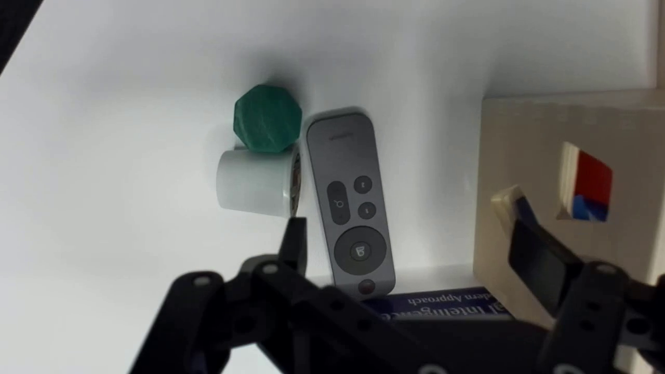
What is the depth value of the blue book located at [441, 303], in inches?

About 11.3 in.

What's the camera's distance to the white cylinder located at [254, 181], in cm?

About 22.5 cm.

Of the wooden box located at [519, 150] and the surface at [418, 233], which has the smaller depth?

The wooden box located at [519, 150].

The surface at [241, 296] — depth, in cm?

About 11.1 cm.

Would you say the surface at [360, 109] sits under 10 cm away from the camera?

No.

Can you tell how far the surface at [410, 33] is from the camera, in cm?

About 25.4 cm.

